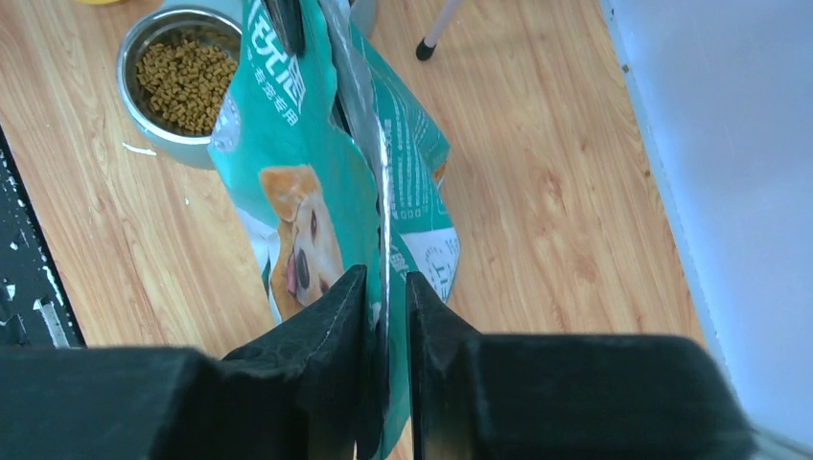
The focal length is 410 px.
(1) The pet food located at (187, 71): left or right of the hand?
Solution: Left
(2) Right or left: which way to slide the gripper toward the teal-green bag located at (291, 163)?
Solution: Left
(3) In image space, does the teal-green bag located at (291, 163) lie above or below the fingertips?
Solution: Above
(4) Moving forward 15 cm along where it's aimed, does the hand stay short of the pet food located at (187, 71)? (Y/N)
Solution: Y
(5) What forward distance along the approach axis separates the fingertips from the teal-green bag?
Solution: Approximately 6.7 cm
